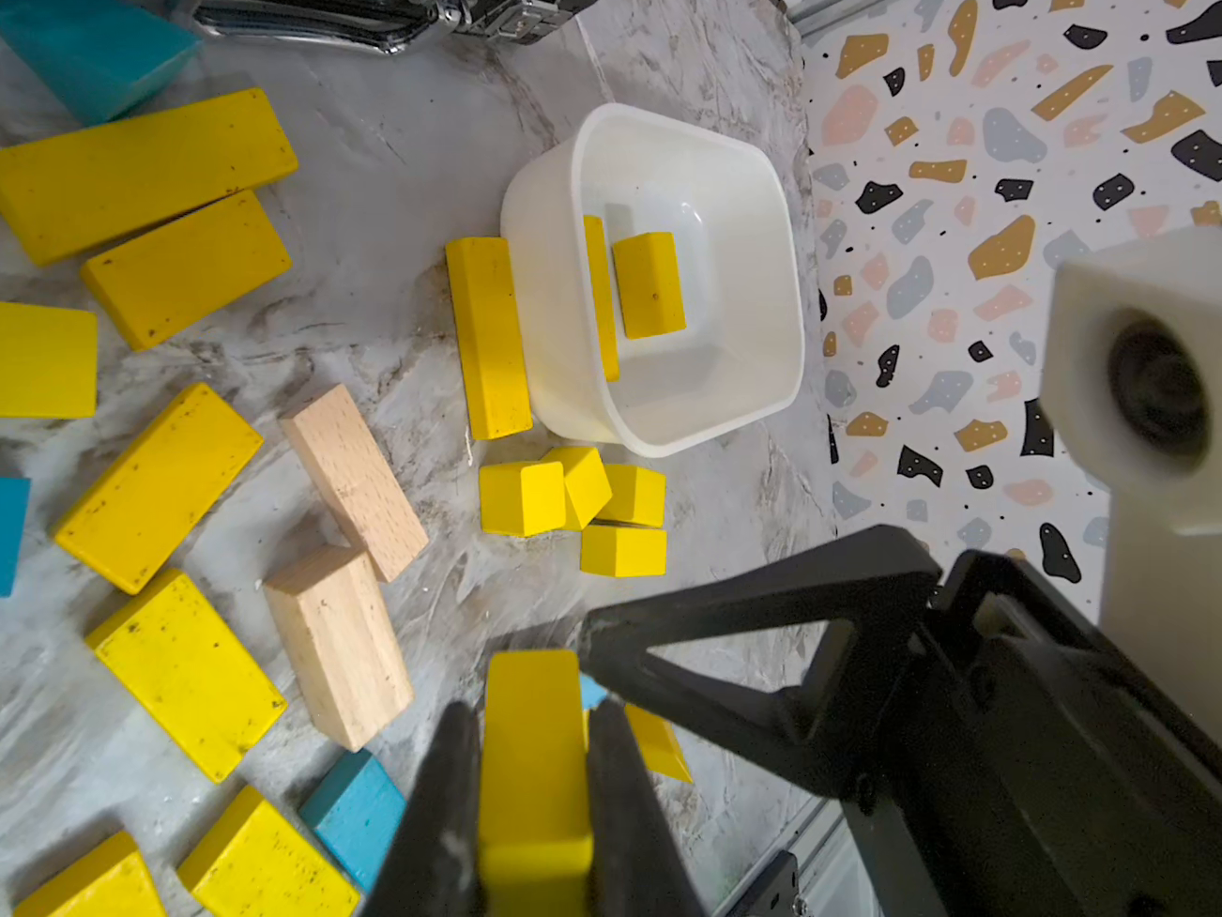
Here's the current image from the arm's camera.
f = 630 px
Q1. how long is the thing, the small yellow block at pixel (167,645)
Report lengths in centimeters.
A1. 6.2 cm

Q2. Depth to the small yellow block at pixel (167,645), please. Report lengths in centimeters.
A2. 19.5 cm

